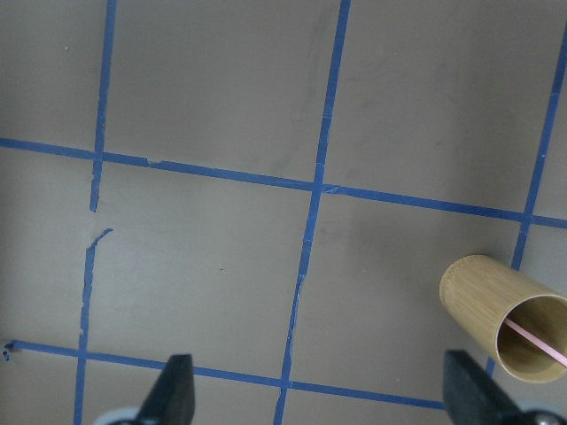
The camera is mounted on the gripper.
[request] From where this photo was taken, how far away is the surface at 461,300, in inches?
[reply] It's 16.3 in away.
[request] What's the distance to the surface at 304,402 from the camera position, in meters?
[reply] 0.492 m from the camera.
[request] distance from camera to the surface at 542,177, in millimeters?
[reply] Estimated at 446 mm.
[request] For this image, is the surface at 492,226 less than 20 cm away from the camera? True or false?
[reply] False
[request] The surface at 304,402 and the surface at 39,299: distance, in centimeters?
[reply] Best guess: 33.4 cm.
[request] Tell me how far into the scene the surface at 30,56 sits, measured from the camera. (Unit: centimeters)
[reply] 43.6 cm or so.
